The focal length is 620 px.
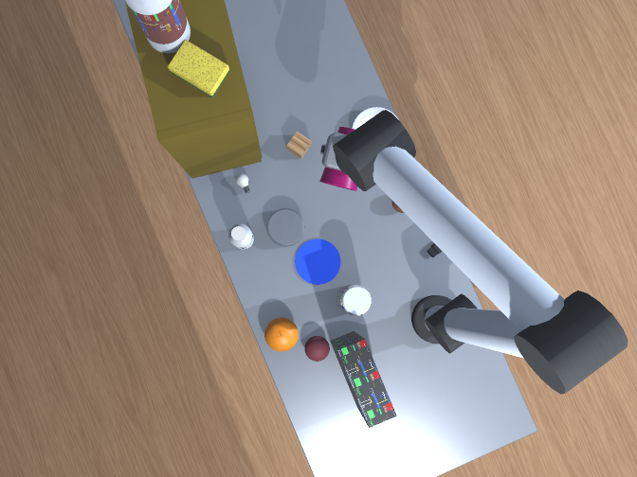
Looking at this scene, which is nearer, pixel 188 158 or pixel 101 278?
pixel 188 158

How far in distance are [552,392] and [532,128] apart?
89.7cm

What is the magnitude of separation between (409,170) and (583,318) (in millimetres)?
287

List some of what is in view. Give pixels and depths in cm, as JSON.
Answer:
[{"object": "sponge", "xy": [198, 68], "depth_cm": 103.1}, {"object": "block", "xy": [299, 145], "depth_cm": 138.9}, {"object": "jar", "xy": [354, 299], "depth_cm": 125.6}, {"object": "can", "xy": [285, 227], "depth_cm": 137.9}]

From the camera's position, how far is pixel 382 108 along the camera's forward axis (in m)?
1.418

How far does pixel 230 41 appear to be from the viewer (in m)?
1.063

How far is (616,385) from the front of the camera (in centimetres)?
209.4

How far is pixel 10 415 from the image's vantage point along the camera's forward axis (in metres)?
1.992

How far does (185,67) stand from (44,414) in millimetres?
1461

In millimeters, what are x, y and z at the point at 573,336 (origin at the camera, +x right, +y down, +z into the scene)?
(279, 108, 687)

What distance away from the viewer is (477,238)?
772 millimetres

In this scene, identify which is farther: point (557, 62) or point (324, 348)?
point (557, 62)

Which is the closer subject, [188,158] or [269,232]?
[188,158]

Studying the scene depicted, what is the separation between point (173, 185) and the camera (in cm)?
207.6

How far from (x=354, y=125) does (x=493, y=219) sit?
0.890 metres

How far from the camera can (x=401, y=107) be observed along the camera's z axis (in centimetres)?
213.4

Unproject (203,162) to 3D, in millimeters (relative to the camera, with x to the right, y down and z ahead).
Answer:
(-240, -159, 1282)

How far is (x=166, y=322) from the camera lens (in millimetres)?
2040
